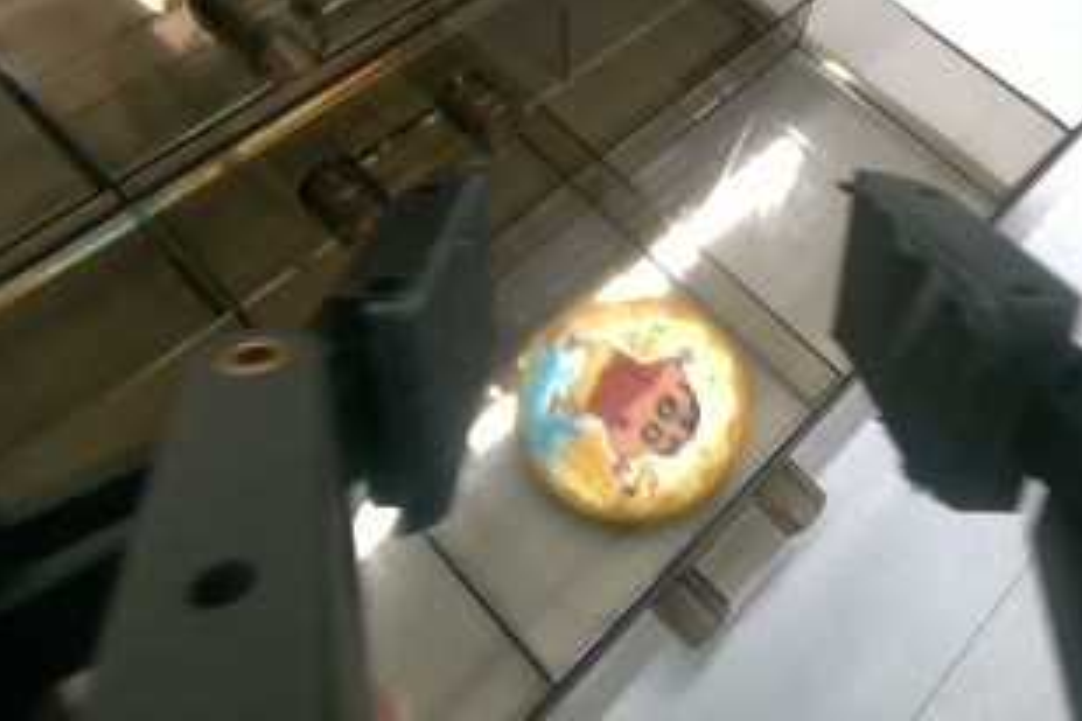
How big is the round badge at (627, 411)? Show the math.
Physical size ≈ 4.4 cm
Edge pixels: (519, 411), (744, 411)
Size in pixels = 744 - 519 = 225 px
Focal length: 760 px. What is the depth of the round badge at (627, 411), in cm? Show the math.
Depth = focal length × physical size / size in pixels = 760 × 4.4 / 225 = 14.9 cm
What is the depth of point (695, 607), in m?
0.119
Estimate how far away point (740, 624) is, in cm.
13.6
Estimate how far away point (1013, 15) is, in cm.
21.3
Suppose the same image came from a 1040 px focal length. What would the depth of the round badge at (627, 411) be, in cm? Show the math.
Depth = focal length × physical size / size in pixels = 1040 × 4.4 / 225 = 20.3 cm
